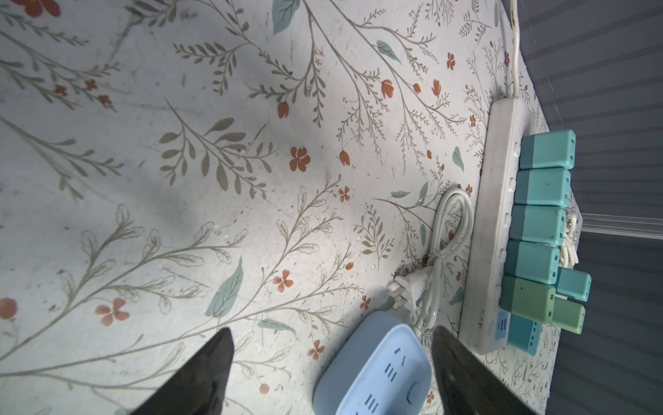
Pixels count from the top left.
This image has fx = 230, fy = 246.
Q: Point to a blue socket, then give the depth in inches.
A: column 376, row 367, 7.0 inches
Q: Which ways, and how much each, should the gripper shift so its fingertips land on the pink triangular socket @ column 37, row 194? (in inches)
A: No pink triangular socket in view.
